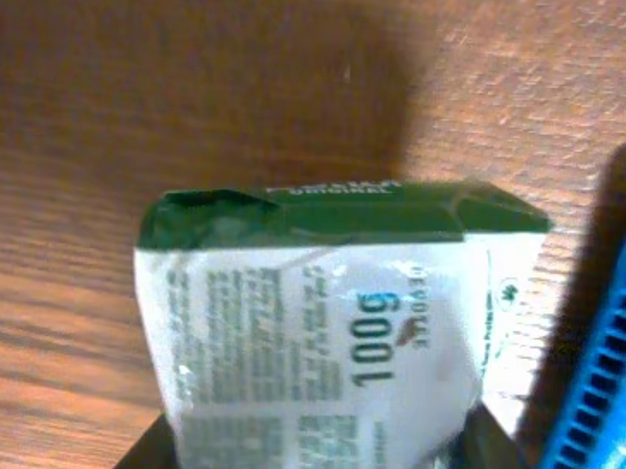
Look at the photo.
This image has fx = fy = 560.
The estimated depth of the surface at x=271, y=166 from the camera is 4.5 in.
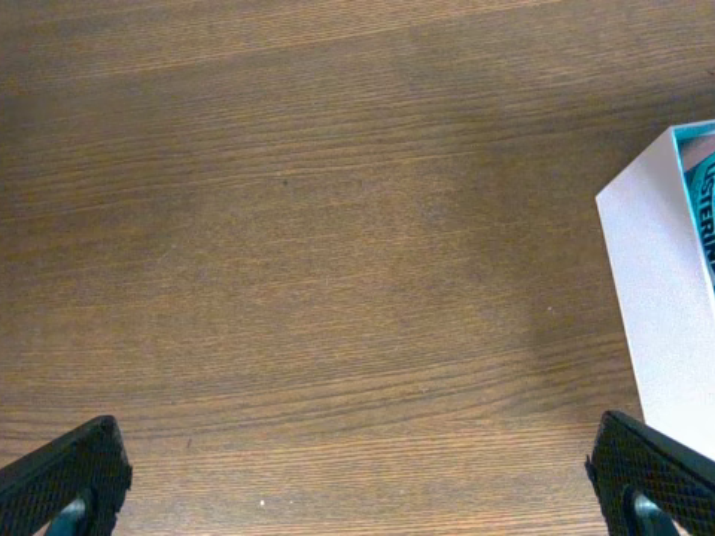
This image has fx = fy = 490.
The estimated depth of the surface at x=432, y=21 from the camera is 13.8 in.
